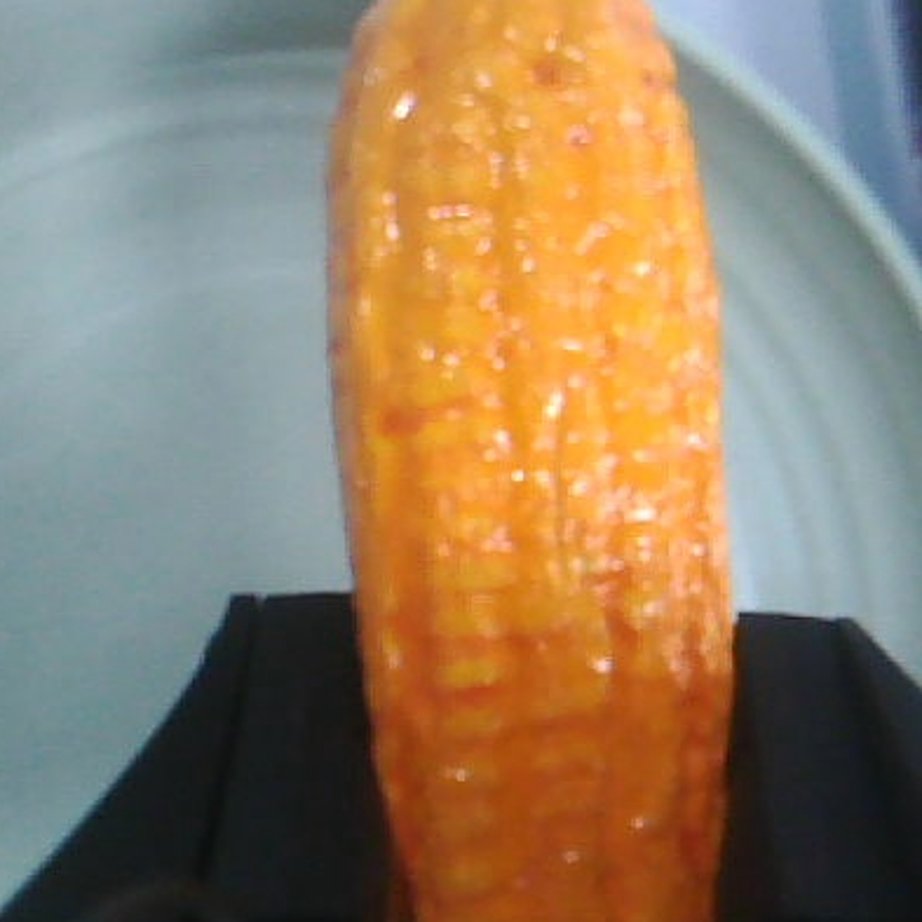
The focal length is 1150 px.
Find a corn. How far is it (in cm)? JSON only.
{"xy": [531, 435], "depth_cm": 9.0}
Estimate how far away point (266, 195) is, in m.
0.167
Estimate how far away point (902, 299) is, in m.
0.162
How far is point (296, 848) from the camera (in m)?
0.080
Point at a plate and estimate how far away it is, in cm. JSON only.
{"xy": [57, 390], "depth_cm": 16.1}
